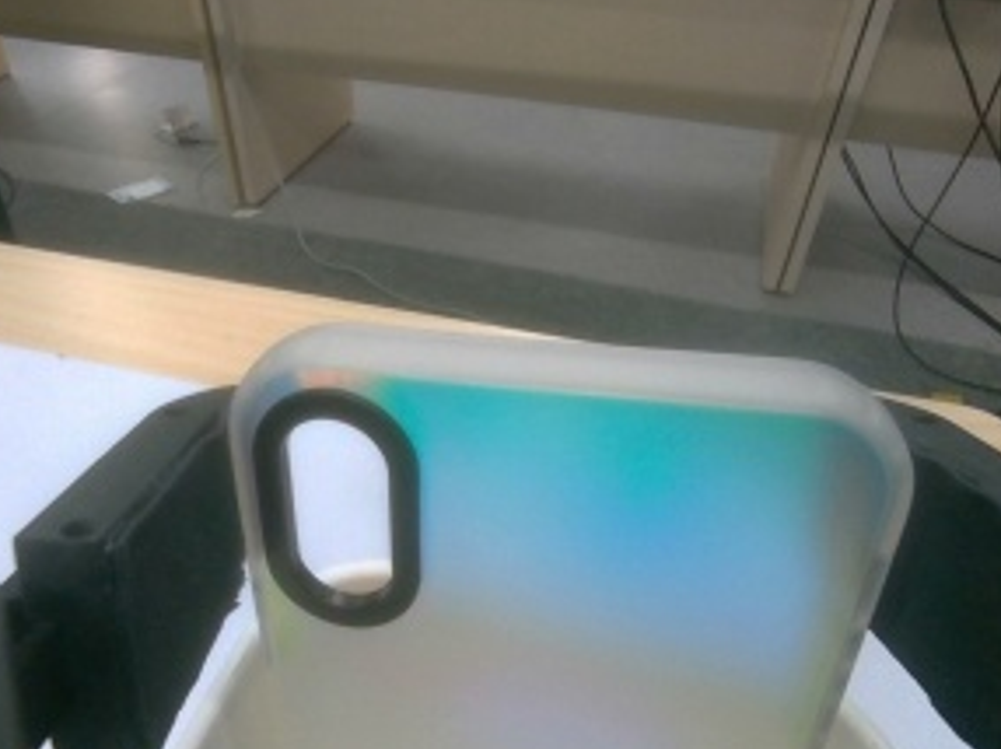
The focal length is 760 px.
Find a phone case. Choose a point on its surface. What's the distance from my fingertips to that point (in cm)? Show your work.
Where the fingertips would meet: at (525, 438), depth ~ 11.2 cm
Phone case: at (649, 498), depth ~ 7.6 cm
Forward = object depth - fingertip depth = 7.6 - 11.2 = -3.6 cm
Right of the fingertips ~ 0.9 cm
Down from the fingertips ~ 0.3 cm
Total distance = sqrt(forward**2 + right**2 + down**2) = sqrt((-3.6)**2 + 0.9**2 + 0.3**2) = 3.7 cm
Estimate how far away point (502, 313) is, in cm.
149.2
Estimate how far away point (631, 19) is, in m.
1.328
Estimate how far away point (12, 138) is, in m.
2.050
